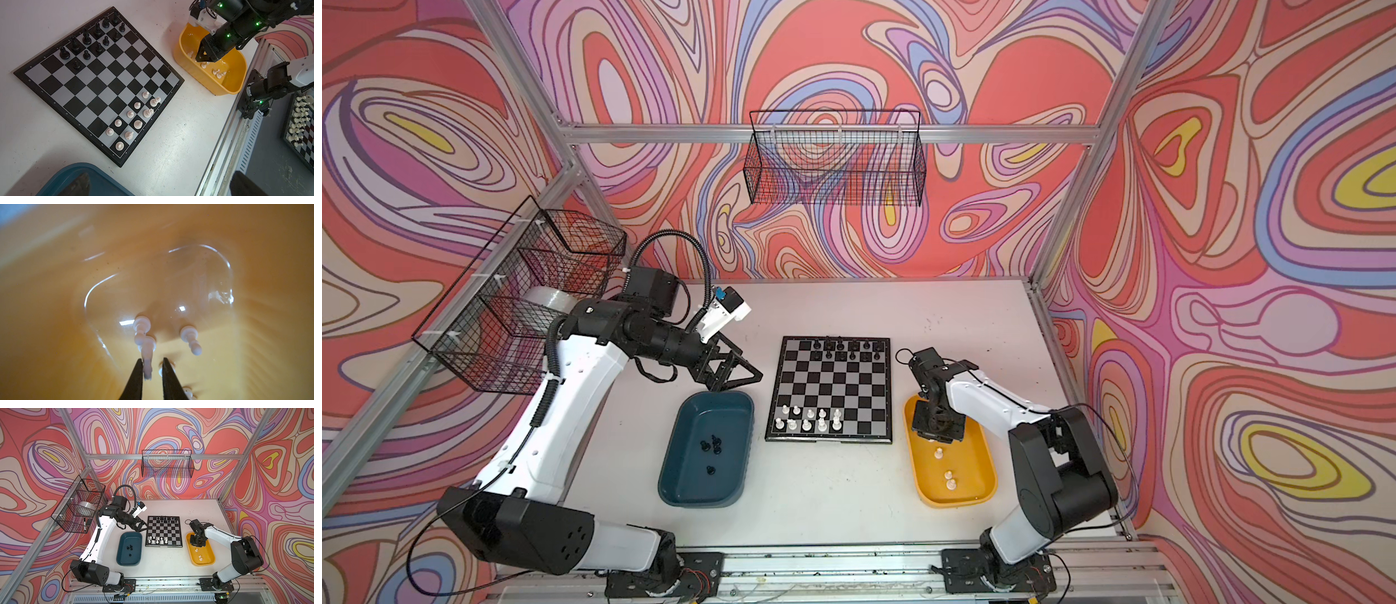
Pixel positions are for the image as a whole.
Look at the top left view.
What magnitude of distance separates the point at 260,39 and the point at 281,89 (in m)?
0.36

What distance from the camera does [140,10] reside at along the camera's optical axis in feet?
1.51

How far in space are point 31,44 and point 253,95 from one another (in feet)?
2.15

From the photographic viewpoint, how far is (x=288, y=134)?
0.54m

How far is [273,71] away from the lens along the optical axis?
0.44 metres

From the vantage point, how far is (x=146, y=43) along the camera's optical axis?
421mm

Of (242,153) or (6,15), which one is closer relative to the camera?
(6,15)

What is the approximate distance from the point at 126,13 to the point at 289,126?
705mm

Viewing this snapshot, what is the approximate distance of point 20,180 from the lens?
272 mm

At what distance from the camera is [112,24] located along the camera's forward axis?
39.7 centimetres

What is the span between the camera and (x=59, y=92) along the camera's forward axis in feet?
1.03

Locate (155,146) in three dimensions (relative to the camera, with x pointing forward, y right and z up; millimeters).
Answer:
(376, -3, -118)

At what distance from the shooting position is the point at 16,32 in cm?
32.7

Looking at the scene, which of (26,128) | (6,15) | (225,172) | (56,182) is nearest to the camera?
(56,182)

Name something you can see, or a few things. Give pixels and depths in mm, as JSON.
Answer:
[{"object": "board", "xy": [99, 84], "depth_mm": 346}]

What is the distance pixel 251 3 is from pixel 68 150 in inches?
17.50

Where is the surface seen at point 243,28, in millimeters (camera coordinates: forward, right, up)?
(305, 182, 137)

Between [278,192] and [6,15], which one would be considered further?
[278,192]
